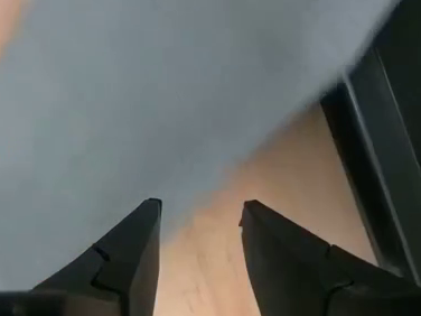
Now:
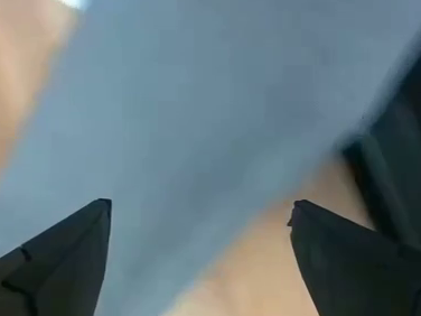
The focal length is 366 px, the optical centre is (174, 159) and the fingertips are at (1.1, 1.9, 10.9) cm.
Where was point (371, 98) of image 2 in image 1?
[357, 43]
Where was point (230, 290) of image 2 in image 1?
[200, 242]
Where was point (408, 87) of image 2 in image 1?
[381, 43]
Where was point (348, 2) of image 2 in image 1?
out of view
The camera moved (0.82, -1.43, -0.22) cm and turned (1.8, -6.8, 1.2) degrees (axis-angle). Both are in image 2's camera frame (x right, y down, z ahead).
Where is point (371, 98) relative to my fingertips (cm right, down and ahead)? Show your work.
Match in image 1: (357, 43)
Lens distortion: small
Without the rotation = (357, 43) rotated by (-1.8, 6.8, -1.2) degrees = (410, 43)
Parallax in y = 43 - 98 = -55 px
Pixels from centre = 43 - 159 = -116 px
Depth = (focal length · move down - pixels from centre · move ahead) / parallax = (366 · (-1.43) - (-116) · (-0.22)) / (-55) = (-523.38 - 25.52) / (-55) = -548.9 / (-55) = 10.0 cm
Right of the camera = (x - centre x) · depth / focal length = (371 - 174) · 10.0 / 366 = 5.4 cm
Down from the camera = (y - centre y) · depth / focal length = (98 - 159) · 10.0 / 366 = -1.7 cm
From the fingertips = (right, down, depth) - fingertips = (5.4, -1.7, 10.0) - (1.1, 1.9, 10.9) = (4.3, -3.6, -0.9) cm
If I closed now, would that point be between the fingertips? no
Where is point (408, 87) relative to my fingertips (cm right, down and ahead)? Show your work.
Match in image 1: (381, 43)
Lens distortion: small
Without the rotation = (381, 43) rotated by (-1.8, 6.8, -1.2) degrees = (438, 42)
Parallax in y = 42 - 87 = -45 px
Pixels from centre = 42 - 159 = -117 px
Depth = (focal length · move down - pixels from centre · move ahead) / parallax = (366 · (-1.43) - (-117) · (-0.22)) / (-45) = (-523.38 - 25.74) / (-45) = -549.12 / (-45) = 12.2 cm
Right of the camera = (x - centre x) · depth / focal length = (408 - 174) · 12.2 / 366 = 7.8 cm
Down from the camera = (y - centre y) · depth / focal length = (87 - 159) · 12.2 / 366 = -2.4 cm
From the fingertips = (right, down, depth) - fingertips = (7.8, -2.4, 12.2) - (1.1, 1.9, 10.9) = (6.7, -4.3, 1.3) cm
If I closed now, would that point be between the fingertips? no
